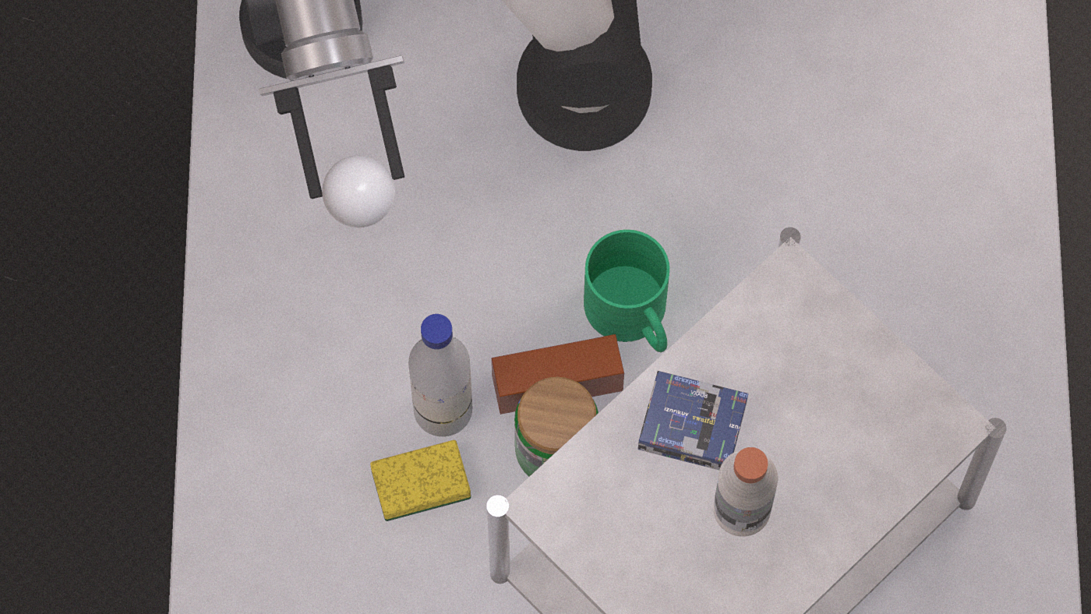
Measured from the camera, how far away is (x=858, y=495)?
117.93 inches

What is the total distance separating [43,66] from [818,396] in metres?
1.527

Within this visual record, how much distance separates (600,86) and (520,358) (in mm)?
287

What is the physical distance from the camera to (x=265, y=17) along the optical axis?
3.288m

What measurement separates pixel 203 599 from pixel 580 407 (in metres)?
0.422

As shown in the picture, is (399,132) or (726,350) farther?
(399,132)

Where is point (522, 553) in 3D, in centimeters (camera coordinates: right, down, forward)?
(-2.3, 24.5, 319.6)

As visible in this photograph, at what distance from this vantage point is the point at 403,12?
3.424m

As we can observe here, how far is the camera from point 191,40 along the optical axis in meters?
4.202

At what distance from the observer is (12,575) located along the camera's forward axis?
3941 mm

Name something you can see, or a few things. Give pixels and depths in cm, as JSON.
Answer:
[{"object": "jar", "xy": [549, 419], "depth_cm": 314.3}, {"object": "bottle", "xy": [440, 379], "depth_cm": 311.0}]

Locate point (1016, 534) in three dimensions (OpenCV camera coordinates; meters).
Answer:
(0.471, 0.228, 3.217)

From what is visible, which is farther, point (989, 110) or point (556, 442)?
point (989, 110)

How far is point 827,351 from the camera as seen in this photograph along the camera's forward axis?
3.047 m

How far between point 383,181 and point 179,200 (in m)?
1.231

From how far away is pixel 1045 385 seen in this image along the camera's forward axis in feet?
10.742

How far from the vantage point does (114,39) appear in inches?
165.47

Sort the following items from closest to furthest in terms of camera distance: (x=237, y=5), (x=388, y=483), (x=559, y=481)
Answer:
(x=559, y=481) < (x=388, y=483) < (x=237, y=5)
